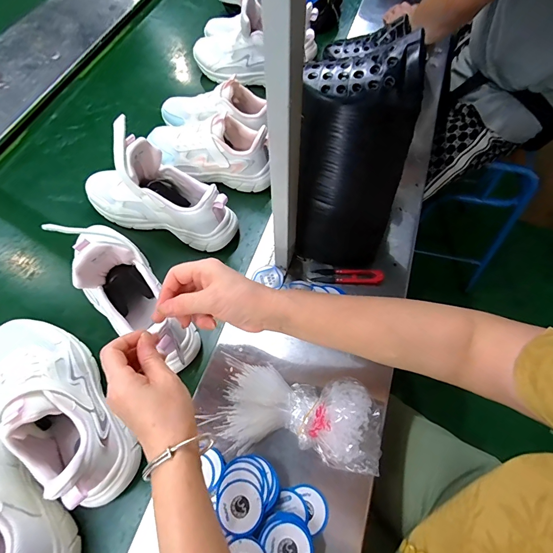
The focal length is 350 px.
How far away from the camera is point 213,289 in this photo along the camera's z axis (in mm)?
332

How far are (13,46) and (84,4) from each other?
228 mm

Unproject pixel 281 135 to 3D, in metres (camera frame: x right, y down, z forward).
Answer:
(0.004, -0.126, 0.309)

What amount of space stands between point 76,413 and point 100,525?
0.145m

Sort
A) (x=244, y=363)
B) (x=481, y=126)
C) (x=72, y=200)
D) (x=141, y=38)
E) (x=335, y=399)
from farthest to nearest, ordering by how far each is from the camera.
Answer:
(x=141, y=38) > (x=481, y=126) > (x=72, y=200) > (x=244, y=363) > (x=335, y=399)

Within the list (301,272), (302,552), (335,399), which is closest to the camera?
(302,552)

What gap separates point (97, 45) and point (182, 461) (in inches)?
38.01

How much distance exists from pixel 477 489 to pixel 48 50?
112.1cm

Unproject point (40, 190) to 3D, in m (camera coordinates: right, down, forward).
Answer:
(-0.435, -0.159, 0.637)

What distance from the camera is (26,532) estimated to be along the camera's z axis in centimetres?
34.3

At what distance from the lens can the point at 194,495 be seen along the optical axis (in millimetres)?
283

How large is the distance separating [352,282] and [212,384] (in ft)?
0.803

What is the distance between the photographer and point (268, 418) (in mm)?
416

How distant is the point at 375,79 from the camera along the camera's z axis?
35.1 centimetres

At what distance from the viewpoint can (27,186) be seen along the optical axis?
63.9 cm

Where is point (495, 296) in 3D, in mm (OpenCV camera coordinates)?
(909, 81, 1431)

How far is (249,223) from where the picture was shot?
60.0 centimetres

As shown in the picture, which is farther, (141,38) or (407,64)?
(141,38)

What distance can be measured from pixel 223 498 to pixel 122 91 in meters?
0.810

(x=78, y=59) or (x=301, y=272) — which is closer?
(x=301, y=272)

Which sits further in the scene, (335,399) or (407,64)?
(335,399)

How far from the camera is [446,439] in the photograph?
519 millimetres

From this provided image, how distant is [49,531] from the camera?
0.368m
